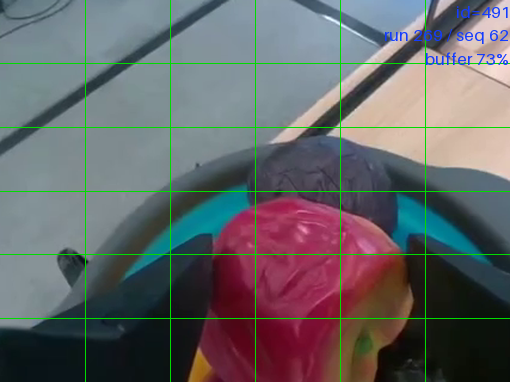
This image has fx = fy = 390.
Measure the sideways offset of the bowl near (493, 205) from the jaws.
Right: 0.08 metres.
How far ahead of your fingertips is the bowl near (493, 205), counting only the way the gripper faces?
0.06 metres.
